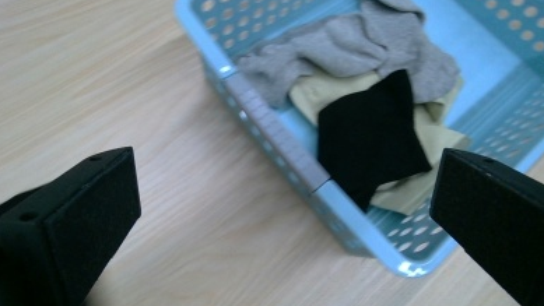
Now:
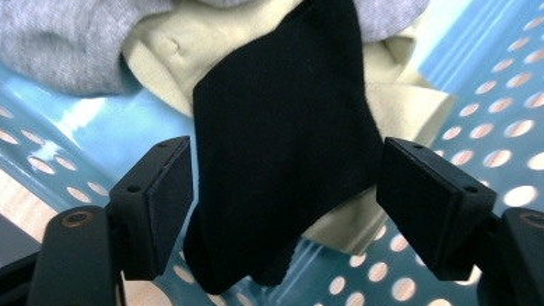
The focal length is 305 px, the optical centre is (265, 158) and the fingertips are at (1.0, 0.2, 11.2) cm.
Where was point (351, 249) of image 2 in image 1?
[404, 210]
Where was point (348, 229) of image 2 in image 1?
[402, 199]
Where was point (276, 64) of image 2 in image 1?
[366, 105]
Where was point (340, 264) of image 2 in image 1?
[395, 225]
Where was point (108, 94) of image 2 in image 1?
[273, 107]
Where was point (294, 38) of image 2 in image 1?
[376, 95]
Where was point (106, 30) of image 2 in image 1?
[287, 75]
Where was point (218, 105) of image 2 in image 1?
[334, 119]
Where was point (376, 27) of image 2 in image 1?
[422, 95]
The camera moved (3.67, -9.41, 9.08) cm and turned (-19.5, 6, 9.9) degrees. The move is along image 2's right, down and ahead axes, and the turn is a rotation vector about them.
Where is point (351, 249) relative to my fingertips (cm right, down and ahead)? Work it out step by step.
In image 1: (404, 210)
Lens distortion: small
Without the rotation = (404, 210) rotated by (19.5, -6, -9.9) degrees = (366, 84)
Parallax in y = 84 − 249 = -165 px
Pixels from centre = 84 − 158 = -74 px
Depth = (focal length × move down − pixels from centre × move ahead) ÷ parallax = (305 × (-9.41) − (-74) × 9.08) ÷ (-165) = (-2870.05 − (-671.92)) ÷ (-165) = -2198.13 ÷ (-165) = 13.3 cm
Right of the camera = (x − centre x) × depth ÷ focal length = (351 − 265) × 13.3 ÷ 305 = 3.8 cm
Down from the camera = (y − centre y) × depth ÷ focal length = (249 − 158) × 13.3 ÷ 305 = 4.0 cm
Offset = (right, down, depth) − fingertips = (3.8, 4.0, 13.3) − (1.0, 0.2, 11.2) = (2.8, 3.8, 2.1) cm
Between the fingers? no
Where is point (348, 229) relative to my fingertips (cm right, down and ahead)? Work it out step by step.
In image 1: (402, 199)
Lens distortion: small
Without the rotation = (402, 199) rotated by (19.5, -6, -9.9) degrees = (364, 74)
Parallax in y = 74 − 229 = -155 px
Pixels from centre = 74 − 158 = -84 px
Depth = (focal length × move down − pixels from centre × move ahead) ÷ parallax = (305 × (-9.41) − (-84) × 9.08) ÷ (-155) = (-2870.05 − (-762.72)) ÷ (-155) = -2107.33 ÷ (-155) = 13.6 cm
Right of the camera = (x − centre x) × depth ÷ focal length = (348 − 265) × 13.6 ÷ 305 = 3.7 cm
Down from the camera = (y − centre y) × depth ÷ focal length = (229 − 158) × 13.6 ÷ 305 = 3.2 cm
Offset = (right, down, depth) − fingertips = (3.7, 3.2, 13.6) − (1.0, 0.2, 11.2) = (2.7, 3.0, 2.4) cm
Between the fingers? no
